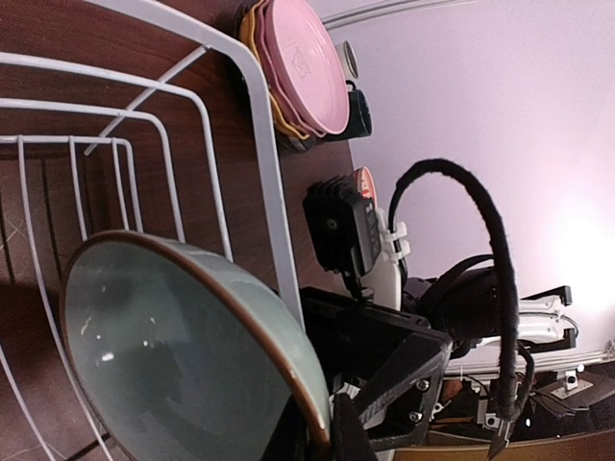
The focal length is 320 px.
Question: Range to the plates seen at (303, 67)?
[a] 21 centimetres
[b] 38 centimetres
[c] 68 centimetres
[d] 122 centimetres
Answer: b

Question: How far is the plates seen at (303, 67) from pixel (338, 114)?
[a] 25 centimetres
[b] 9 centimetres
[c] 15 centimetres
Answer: b

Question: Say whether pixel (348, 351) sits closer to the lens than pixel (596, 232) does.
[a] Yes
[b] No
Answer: a

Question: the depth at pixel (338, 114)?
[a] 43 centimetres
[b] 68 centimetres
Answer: a

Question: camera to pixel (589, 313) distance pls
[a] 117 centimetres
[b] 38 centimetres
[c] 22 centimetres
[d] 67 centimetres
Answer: d

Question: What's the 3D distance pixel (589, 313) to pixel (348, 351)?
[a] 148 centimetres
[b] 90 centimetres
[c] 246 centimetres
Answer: b

